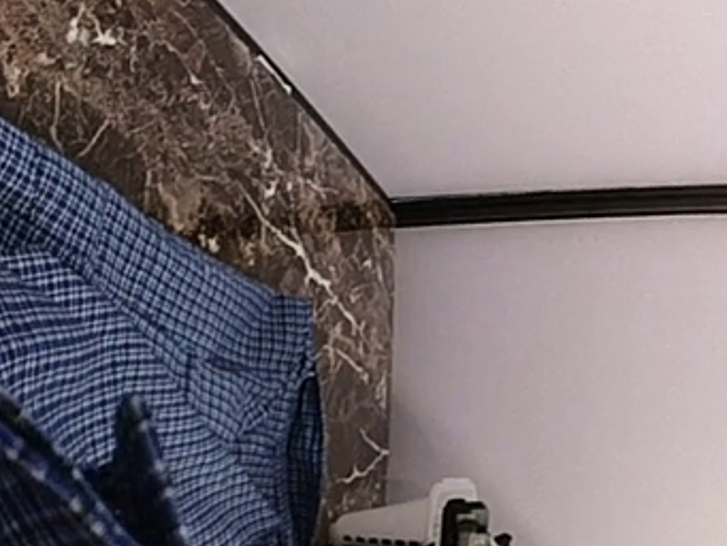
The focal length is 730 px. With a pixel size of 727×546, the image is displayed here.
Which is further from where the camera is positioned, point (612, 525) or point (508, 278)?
point (508, 278)

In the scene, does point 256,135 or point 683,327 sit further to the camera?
point 683,327

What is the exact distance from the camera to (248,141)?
534mm

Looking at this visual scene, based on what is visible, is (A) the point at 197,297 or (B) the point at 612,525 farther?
(B) the point at 612,525

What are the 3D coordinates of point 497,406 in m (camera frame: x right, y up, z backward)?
(0.175, -0.167, -0.923)

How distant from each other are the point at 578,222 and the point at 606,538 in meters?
0.41

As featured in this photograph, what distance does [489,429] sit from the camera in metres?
0.92

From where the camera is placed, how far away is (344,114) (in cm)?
74.3

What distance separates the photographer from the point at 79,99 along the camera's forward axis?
34.9cm

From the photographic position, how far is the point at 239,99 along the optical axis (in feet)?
1.73

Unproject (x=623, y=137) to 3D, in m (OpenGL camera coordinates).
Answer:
(0.293, 0.152, -0.780)

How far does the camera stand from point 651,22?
1.857ft

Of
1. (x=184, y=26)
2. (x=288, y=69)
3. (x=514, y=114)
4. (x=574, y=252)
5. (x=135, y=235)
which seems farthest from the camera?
(x=574, y=252)

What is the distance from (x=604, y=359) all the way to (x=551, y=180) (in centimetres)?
23.3

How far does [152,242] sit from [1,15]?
0.14m

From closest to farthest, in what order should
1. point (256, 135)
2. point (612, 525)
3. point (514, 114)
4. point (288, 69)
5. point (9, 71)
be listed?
1. point (9, 71)
2. point (256, 135)
3. point (288, 69)
4. point (514, 114)
5. point (612, 525)

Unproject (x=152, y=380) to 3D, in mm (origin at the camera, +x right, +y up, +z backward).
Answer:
(-104, -53, -349)

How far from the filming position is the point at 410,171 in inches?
35.53

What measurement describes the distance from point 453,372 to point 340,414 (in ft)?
0.95

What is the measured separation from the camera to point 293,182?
614mm

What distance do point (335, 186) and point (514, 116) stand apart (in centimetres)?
20.7

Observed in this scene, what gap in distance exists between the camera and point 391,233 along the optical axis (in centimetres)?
90.1

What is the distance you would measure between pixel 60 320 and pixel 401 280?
2.396ft
